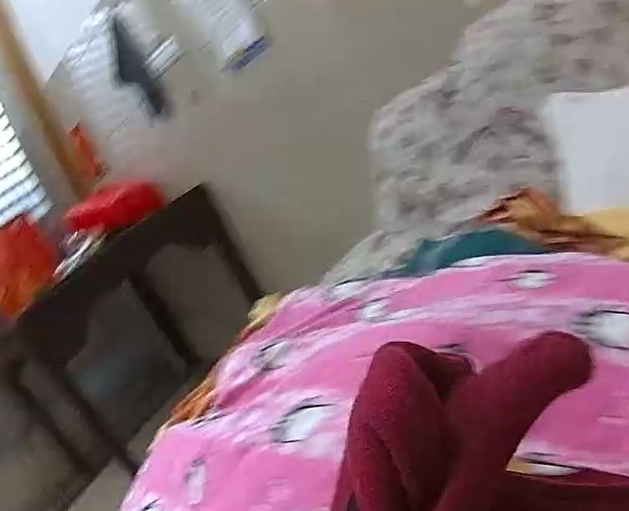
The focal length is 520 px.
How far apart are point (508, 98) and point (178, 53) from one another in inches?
48.72

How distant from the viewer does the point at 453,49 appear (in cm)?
106.2

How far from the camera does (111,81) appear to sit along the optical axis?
6.361ft

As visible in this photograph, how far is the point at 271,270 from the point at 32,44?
176.4cm

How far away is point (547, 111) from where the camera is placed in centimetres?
72.0

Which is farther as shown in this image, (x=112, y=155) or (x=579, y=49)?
(x=112, y=155)

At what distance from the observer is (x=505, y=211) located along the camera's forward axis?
0.715m

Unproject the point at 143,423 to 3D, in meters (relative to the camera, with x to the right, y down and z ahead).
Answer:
(-0.861, 0.772, 2.360)

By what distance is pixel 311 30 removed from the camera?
4.249ft

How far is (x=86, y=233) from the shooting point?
1846 mm

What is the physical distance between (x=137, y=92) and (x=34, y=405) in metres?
1.330

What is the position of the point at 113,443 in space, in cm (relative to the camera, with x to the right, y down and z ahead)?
(-64.9, 54.7, 147.2)

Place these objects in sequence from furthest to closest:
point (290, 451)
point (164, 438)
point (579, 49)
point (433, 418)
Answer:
point (579, 49)
point (164, 438)
point (290, 451)
point (433, 418)

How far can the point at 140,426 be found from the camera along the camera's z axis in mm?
2337

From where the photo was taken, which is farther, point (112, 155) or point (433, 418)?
point (112, 155)

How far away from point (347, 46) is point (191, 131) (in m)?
0.742

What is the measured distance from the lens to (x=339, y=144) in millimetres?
1423
